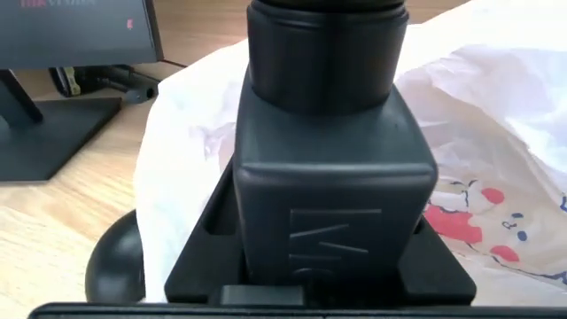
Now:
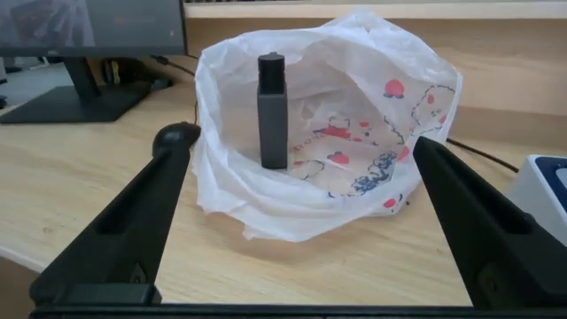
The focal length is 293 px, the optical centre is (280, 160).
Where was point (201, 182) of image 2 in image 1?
out of view
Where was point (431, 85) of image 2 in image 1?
out of view
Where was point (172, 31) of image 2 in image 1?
[129, 21]
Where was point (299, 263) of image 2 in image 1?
out of view
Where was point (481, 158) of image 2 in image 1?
out of view
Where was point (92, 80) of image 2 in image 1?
[22, 99]
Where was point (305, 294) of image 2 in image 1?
out of view
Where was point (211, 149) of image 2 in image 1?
out of view
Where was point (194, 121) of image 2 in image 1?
hidden
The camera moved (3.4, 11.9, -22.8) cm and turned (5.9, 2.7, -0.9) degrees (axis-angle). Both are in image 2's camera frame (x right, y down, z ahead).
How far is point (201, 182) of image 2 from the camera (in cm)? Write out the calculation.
Match in image 1: out of view, so can't triangulate
Depth by eye: about 30.1 cm
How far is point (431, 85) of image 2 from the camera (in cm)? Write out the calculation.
Match in image 1: out of view, so can't triangulate
Depth by eye: about 34.5 cm
